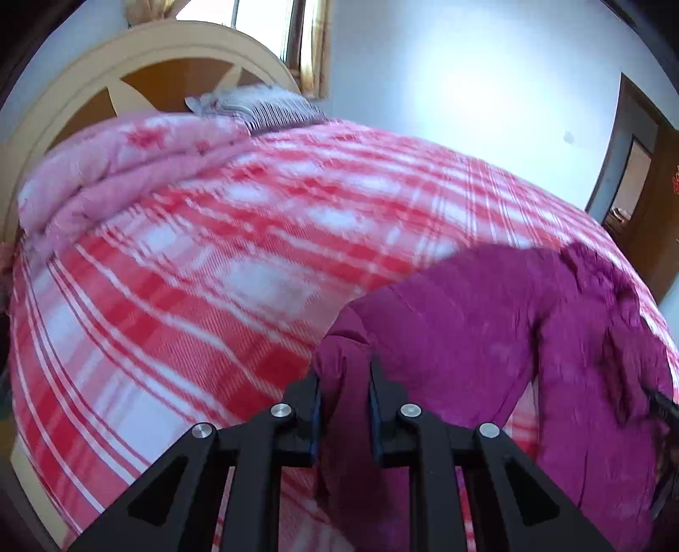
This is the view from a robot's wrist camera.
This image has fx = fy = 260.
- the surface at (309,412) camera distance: 7.7 cm.
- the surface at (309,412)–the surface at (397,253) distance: 25.4 cm.
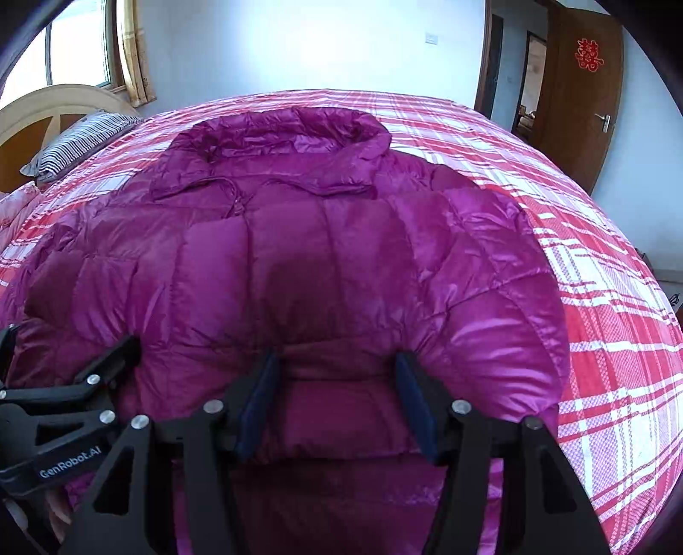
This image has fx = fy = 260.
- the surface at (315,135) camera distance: 25.0 cm.
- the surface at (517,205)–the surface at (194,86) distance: 245.2 cm.
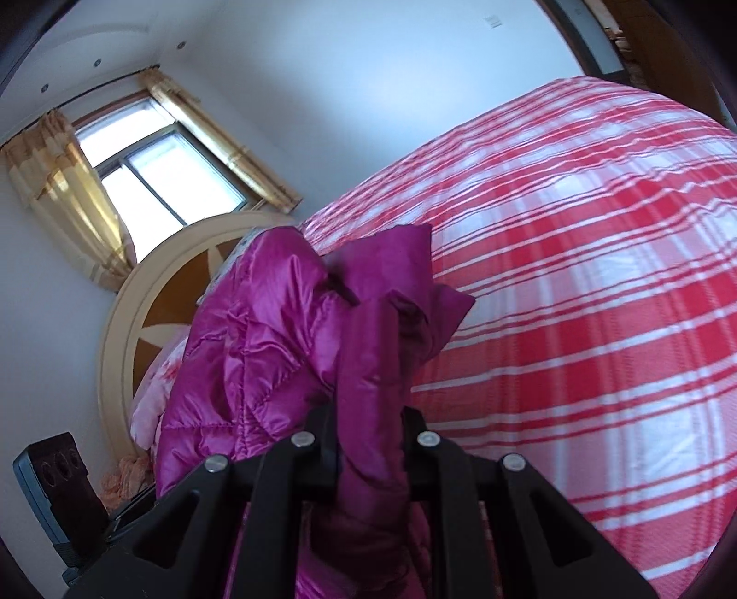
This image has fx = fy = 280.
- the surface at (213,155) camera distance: 158.8 cm.
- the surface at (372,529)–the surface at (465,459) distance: 3.3 cm.
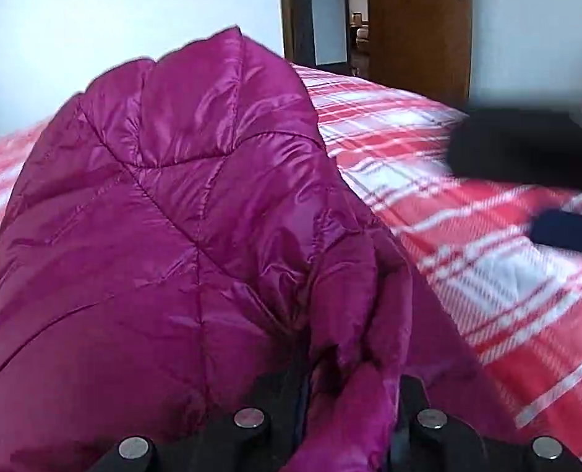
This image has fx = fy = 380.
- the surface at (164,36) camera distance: 189.0 cm.
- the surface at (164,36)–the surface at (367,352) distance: 227.9 cm.
